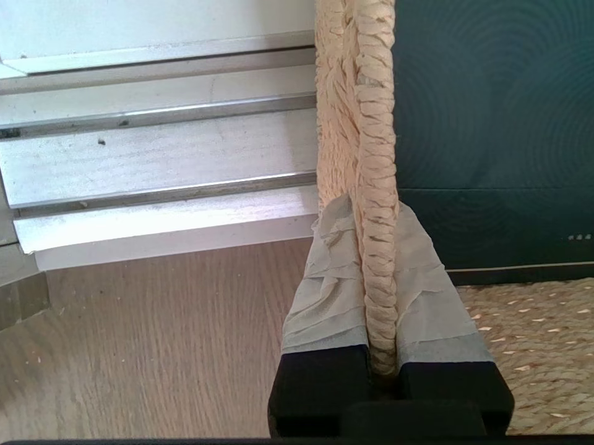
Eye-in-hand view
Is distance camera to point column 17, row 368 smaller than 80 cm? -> Yes
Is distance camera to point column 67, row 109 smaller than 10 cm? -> No
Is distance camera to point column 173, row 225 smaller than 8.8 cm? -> No
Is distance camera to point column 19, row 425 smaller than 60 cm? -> Yes
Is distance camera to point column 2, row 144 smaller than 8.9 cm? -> No
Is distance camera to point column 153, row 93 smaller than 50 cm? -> Yes
